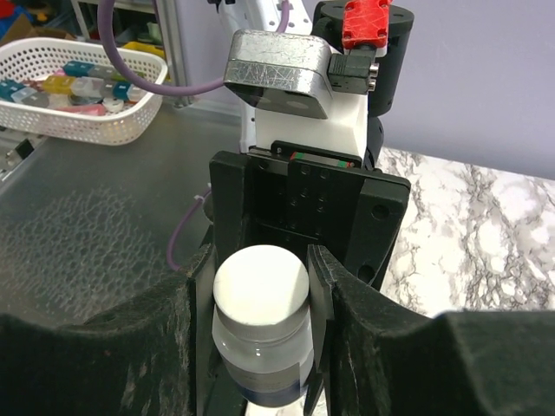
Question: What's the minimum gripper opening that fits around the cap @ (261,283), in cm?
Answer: approximately 3.7 centimetres

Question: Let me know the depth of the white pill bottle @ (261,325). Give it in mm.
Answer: approximately 124 millimetres

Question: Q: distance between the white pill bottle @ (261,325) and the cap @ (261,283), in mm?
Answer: approximately 17 millimetres

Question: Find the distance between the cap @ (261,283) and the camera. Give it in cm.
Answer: approximately 13.5 centimetres

